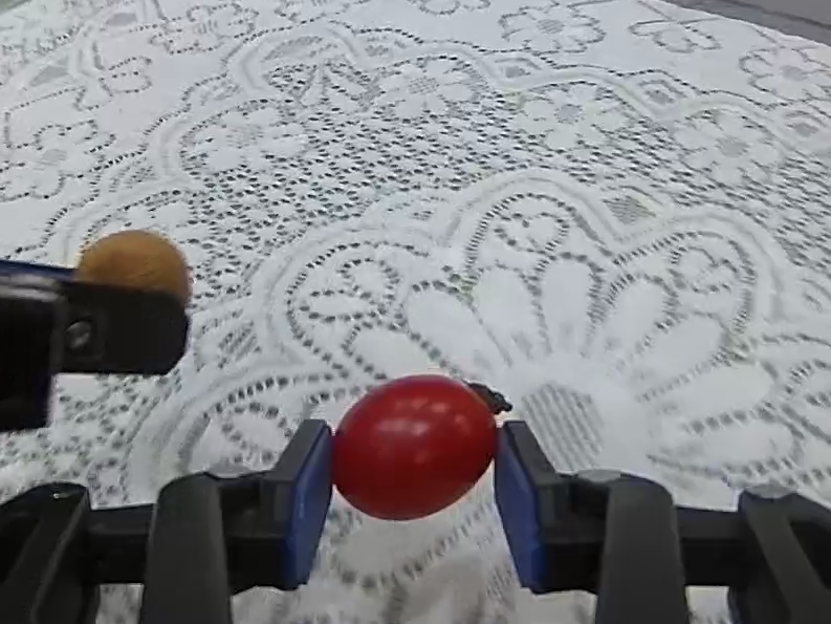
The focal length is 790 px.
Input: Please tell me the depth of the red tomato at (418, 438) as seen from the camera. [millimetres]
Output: 140 millimetres or so.
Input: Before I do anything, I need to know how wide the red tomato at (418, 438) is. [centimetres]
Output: 3.1 centimetres, roughly.
